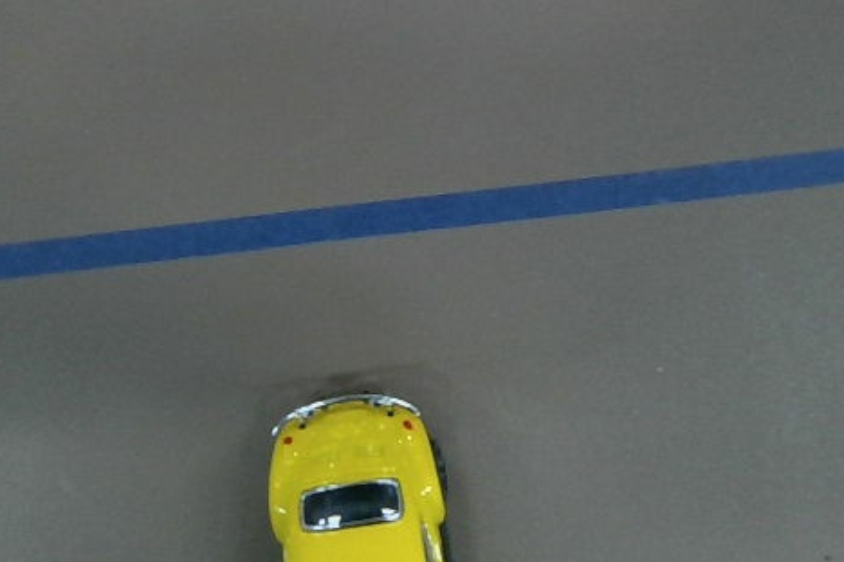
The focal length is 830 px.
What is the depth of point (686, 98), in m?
0.240
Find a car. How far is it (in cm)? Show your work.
Location: (354, 557)
Edges: (282, 546), (445, 523)
Span in the image = √((445 - 282)² + (546 - 523)²) = 165 px
Real span ≈ 4.2 cm
Distance from the camera = focal length · real span / span in the image = 830 · 4.2 / 165 = 21.1 cm
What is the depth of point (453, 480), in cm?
24.0
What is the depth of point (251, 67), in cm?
24.1
